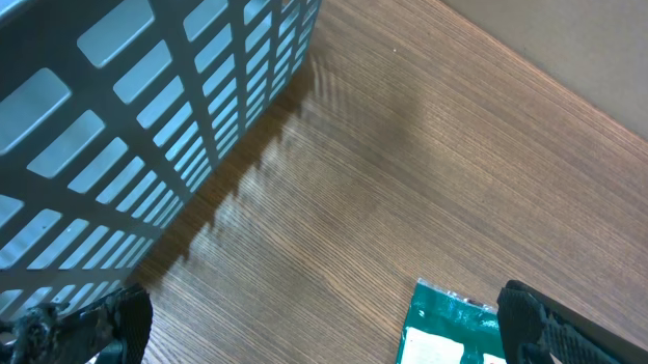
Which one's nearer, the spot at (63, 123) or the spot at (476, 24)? The nearer one is the spot at (63, 123).
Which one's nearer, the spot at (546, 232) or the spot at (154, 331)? The nearer one is the spot at (154, 331).
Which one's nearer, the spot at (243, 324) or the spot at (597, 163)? The nearer one is the spot at (243, 324).
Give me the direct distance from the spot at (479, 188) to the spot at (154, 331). roughly 349 millimeters
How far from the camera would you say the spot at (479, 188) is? Looks like 369 millimeters.
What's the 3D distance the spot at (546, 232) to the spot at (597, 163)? ~123 millimeters
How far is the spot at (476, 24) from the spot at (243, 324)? 458 millimeters
